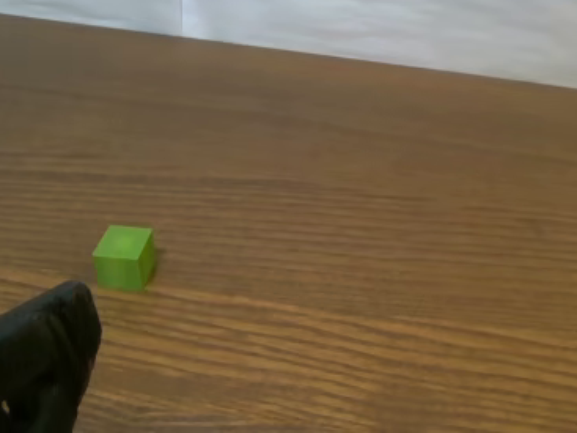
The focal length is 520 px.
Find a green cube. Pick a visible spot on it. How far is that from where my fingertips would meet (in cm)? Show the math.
Where the fingertips would meet: at (348, 313), depth ≈ 9.9 cm
Green cube: at (124, 257), depth ≈ 29.9 cm
Forward = object depth - fingertip depth = 29.9 - 9.9 = 20.0 cm
Right of the fingertips ≈ -12.9 cm
Down from the fingertips ≈ 2.9 cm
Distance = √(forward² + right² + down²) = √(20.0² + (-12.9)² + 2.9²) = 24.0 cm
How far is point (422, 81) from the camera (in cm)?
60.2
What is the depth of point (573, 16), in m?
0.593
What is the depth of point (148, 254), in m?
0.313
